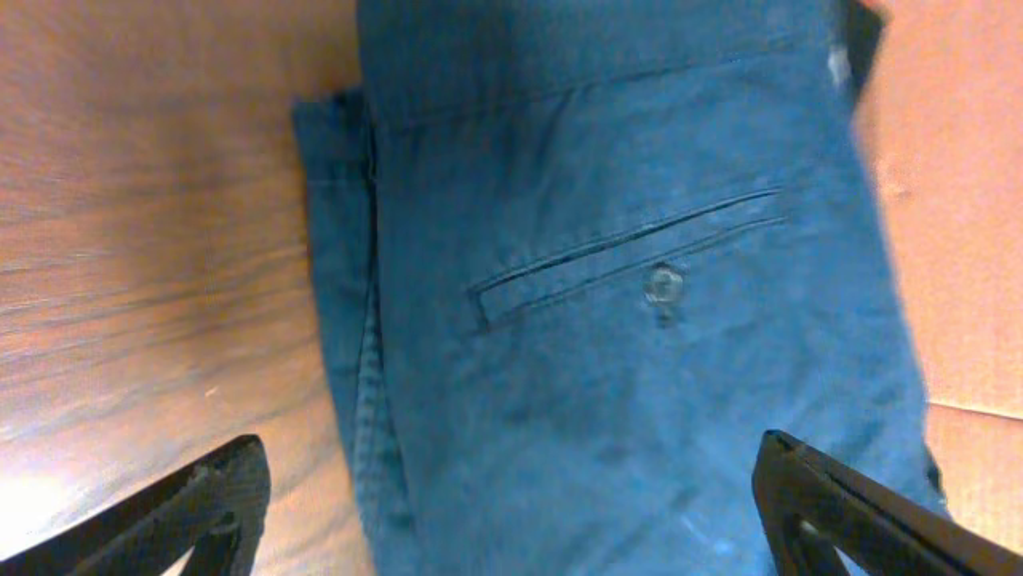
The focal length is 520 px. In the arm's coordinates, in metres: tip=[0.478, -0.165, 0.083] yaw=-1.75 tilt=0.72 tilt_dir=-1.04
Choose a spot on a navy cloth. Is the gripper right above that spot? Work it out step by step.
Navy cloth: at (605, 287)
Going straight down, the gripper lands at: (359, 397)
Error right in the image ≈ 0.085 m
Error up in the image ≈ 0.036 m
Image right, in the arm's axes = (cos(yaw), sin(yaw)) = (cos(-1.75), sin(-1.75)) = (-0.178, -0.984)
Image up, in the arm's axes = (-sin(yaw), cos(yaw)) = (0.984, -0.178)
Move = error right · image right + error up · image up = 0.085 · (-0.178, -0.984) + 0.036 · (0.984, -0.178) = (0.020, -0.090) m
New position = tip + move = (0.478, -0.165) + (0.020, -0.090) = (0.498, -0.255) m
Length of the move = √(0.020² + (-0.090)²) = 0.092 m
Lined up (within 0.02 m)? 0.092 ≥ 0.02, so no
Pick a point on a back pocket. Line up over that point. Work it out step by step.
Back pocket: at (680, 242)
Going straight down, the gripper lands at: (359, 397)
Error right in the image ≈ 0.120 m
Error up in the image ≈ 0.054 m
Image right, in the arm's axes = (cos(yaw), sin(yaw)) = (cos(-1.75), sin(-1.75)) = (-0.178, -0.984)
Image up, in the arm's axes = (-sin(yaw), cos(yaw)) = (0.984, -0.178)
Move = error right · image right + error up · image up = 0.120 · (-0.178, -0.984) + 0.054 · (0.984, -0.178) = (0.032, -0.128) m
New position = tip + move = (0.478, -0.165) + (0.032, -0.128) = (0.510, -0.293) m
Length of the move = √(0.032² + (-0.128)²) = 0.132 m
Lined up before the move (within 0.02 m)? 0.132 ≥ 0.02, so no
